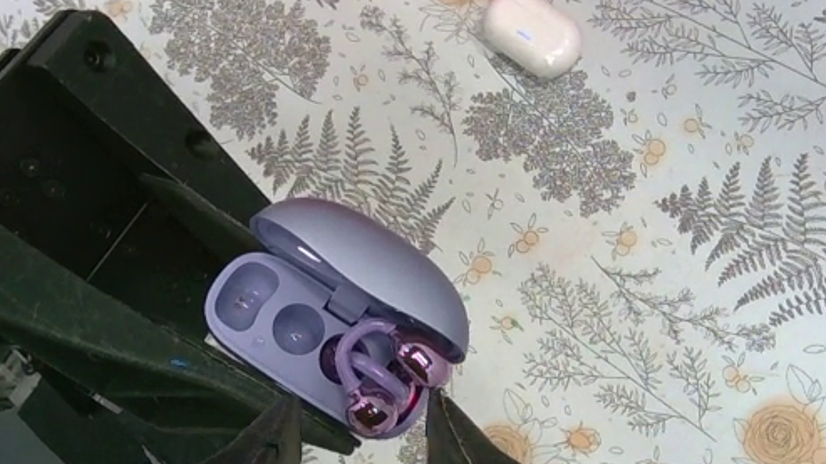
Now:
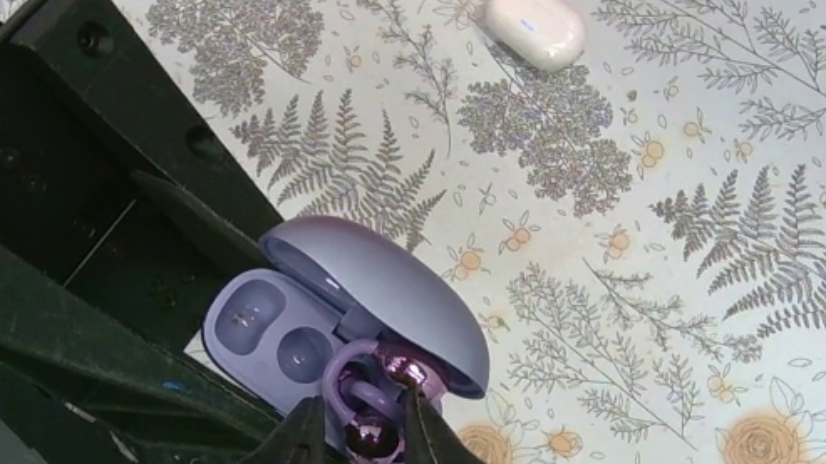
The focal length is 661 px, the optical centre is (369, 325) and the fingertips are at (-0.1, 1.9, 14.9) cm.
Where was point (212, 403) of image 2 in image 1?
[216, 377]
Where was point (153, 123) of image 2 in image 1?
[154, 128]
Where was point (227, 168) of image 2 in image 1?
[223, 165]
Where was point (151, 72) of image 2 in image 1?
[151, 84]
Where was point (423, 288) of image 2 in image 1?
[405, 260]
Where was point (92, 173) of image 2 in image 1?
[107, 183]
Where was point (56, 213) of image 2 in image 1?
[76, 220]
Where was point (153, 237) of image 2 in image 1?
[165, 237]
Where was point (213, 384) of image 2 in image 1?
[216, 360]
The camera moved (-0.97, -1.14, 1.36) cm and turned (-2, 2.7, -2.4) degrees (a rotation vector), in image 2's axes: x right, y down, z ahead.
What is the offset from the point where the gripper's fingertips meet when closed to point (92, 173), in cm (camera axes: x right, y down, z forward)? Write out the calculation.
Same point in image 1: (107, 183)
Lens distortion: small
Without the rotation = (107, 183) rotated by (2, -2.7, 2.4) degrees = (75, 144)
Shift in y = 144 - 173 = -29 px
Pixels from centre = 144 - 325 = -181 px
Depth = (focal length * move down - pixels from centre * move ahead) / shift = (661 * (-1.14) - (-181) * 1.36) / (-29) = (-753.54 - (-246.16)) / (-29) = -507.38 / (-29) = 17.5 cm
Right of the camera = (x - centre x) * depth / focal length = (92 - 369) * 17.5 / 661 = -7.3 cm
Down from the camera = (y - centre y) * depth / focal length = (173 - 325) * 17.5 / 661 = -4.0 cm
From the fingertips = (right, down, depth) - fingertips = (-7.3, -4.0, 17.5) - (-0.1, 1.9, 14.9) = (-7.2, -5.9, 2.6) cm
Is that point where the fingertips would close? no
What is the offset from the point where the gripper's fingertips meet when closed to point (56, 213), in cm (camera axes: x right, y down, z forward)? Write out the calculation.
Same point in image 1: (76, 220)
Lens distortion: small
Without the rotation = (76, 220) rotated by (2, -2.7, 2.4) degrees = (41, 180)
Shift in y = 180 - 213 = -33 px
Pixels from centre = 180 - 325 = -145 px
Depth = (focal length * move down - pixels from centre * move ahead) / shift = (661 * (-1.14) - (-145) * 1.36) / (-33) = (-753.54 - (-197.2)) / (-33) = -556.34 / (-33) = 16.9 cm
Right of the camera = (x - centre x) * depth / focal length = (56 - 369) * 16.9 / 661 = -8.0 cm
Down from the camera = (y - centre y) * depth / focal length = (213 - 325) * 16.9 / 661 = -2.9 cm
From the fingertips = (right, down, depth) - fingertips = (-8.0, -2.9, 16.9) - (-0.1, 1.9, 14.9) = (-7.9, -4.8, 2.0) cm
Is that point where the fingertips would close? no
